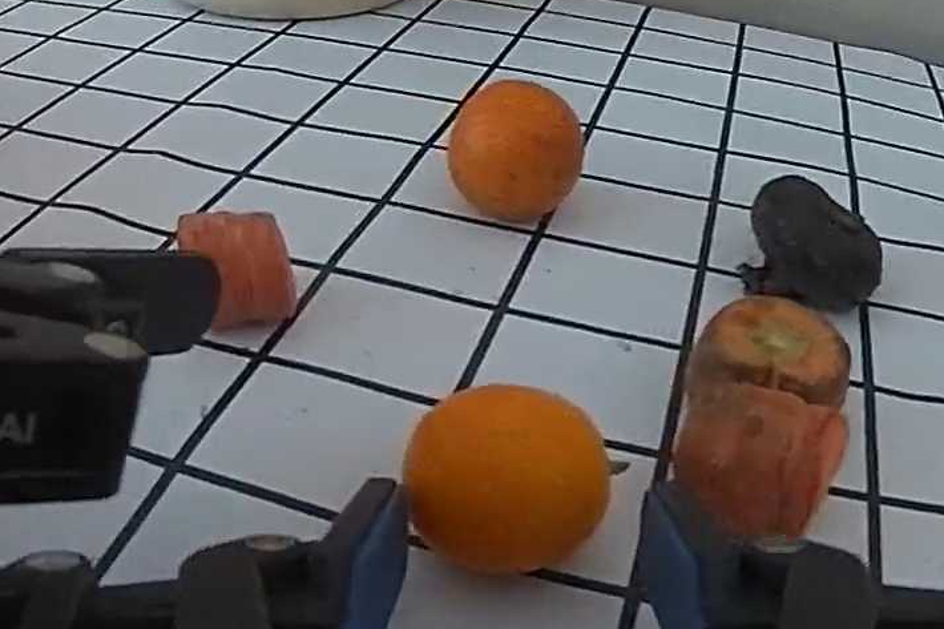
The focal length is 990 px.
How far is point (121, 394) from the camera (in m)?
0.11
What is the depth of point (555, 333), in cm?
24.5
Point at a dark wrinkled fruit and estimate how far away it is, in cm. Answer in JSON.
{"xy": [821, 255], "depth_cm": 24.9}
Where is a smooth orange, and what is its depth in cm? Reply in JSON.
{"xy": [503, 466], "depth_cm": 16.4}
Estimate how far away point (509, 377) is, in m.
0.23
